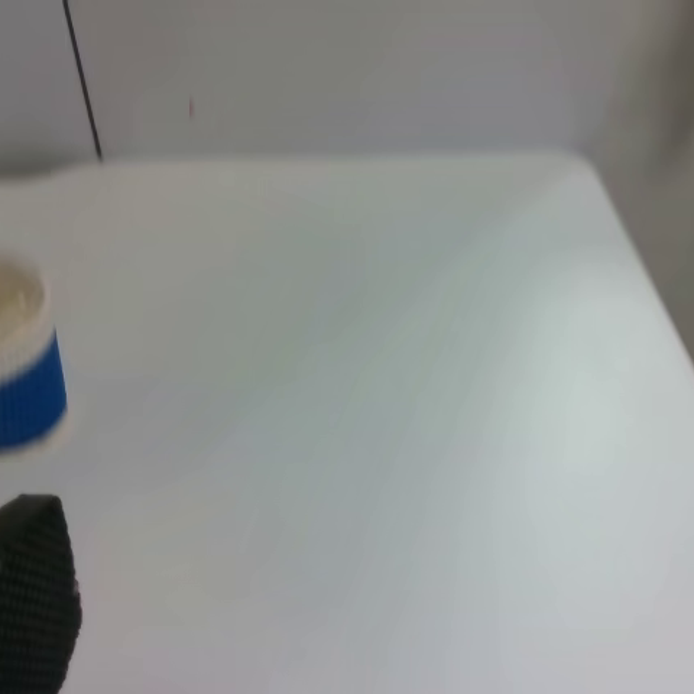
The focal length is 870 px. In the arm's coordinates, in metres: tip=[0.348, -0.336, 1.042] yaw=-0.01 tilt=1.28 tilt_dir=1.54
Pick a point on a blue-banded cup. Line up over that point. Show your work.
Blue-banded cup: pixel (3, 359)
Where the gripper would land: below the picture
Error right in the picture ≈ -0.190 m
Error up in the picture ≈ 0.248 m
Picture right, in the arm's axes = (cos(yaw), sin(yaw)) = (cos(-0.01), sin(-0.01)) = (1.000, -0.010)
Picture up, in the arm's axes = (-sin(yaw), cos(yaw)) = (0.010, 1.000)
Move = error right × picture right + error up × picture up = -0.190 × (1.000, -0.010) + 0.248 × (0.010, 1.000) = (-0.188, 0.250) m
New position = tip + move = (0.348, -0.336) + (-0.188, 0.250) = (0.160, -0.086) m
Length of the move = √((-0.188)² + 0.250²) = 0.313 m
Lined up before moving (within 0.02 m)? 0.313 ≥ 0.02, so no
